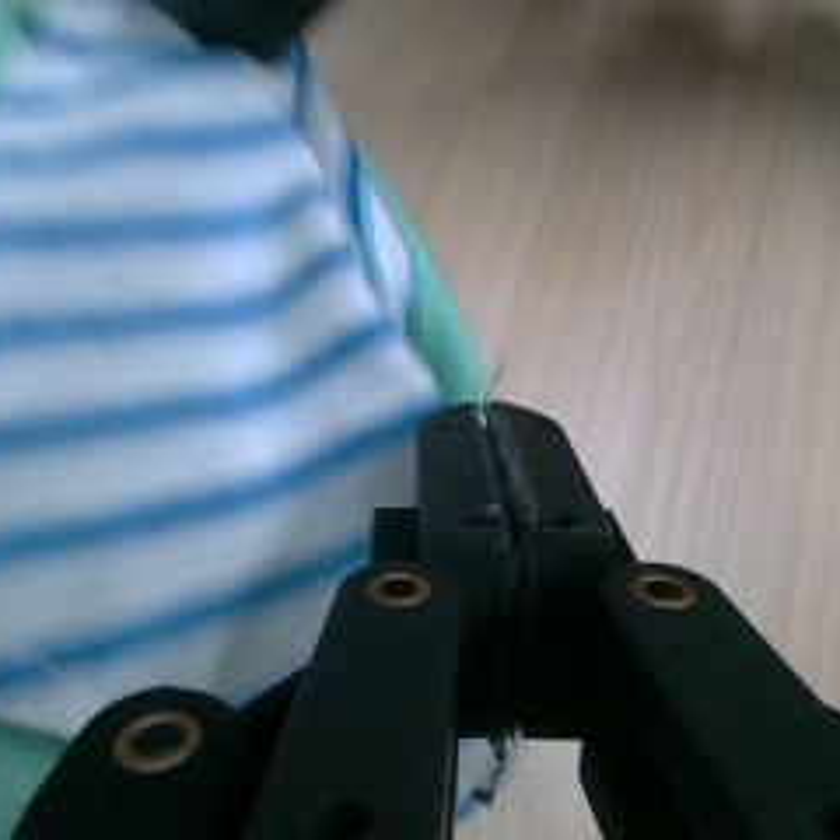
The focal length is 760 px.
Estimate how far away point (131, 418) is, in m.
0.137
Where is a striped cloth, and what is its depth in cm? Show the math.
Pixel: (145, 390)
Edges: (28, 727), (265, 65)
Size in the image = sqrt((265 - 28)**2 + (727 - 65)**2) = 703 px
Real size ~ 13.6 cm
Depth = focal length * real size / size in the image = 760 * 13.6 / 703 = 14.7 cm
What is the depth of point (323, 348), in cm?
14.7
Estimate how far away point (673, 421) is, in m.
0.168
